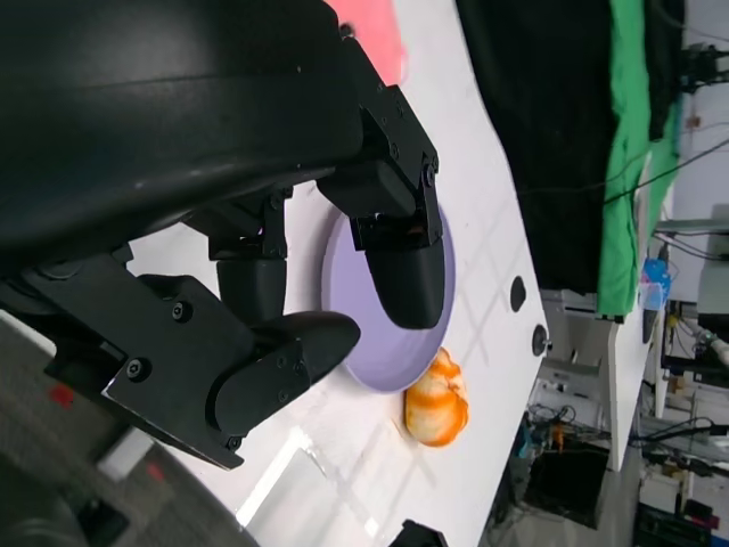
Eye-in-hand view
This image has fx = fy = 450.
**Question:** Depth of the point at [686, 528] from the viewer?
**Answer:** about 509.4 centimetres

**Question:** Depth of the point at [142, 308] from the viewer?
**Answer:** about 7.9 centimetres

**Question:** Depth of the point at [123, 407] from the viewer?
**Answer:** about 7.7 centimetres

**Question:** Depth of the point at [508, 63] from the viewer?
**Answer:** about 80.0 centimetres

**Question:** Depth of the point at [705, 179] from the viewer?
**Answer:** about 183.7 centimetres

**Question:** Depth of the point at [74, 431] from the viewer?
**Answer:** about 81.3 centimetres

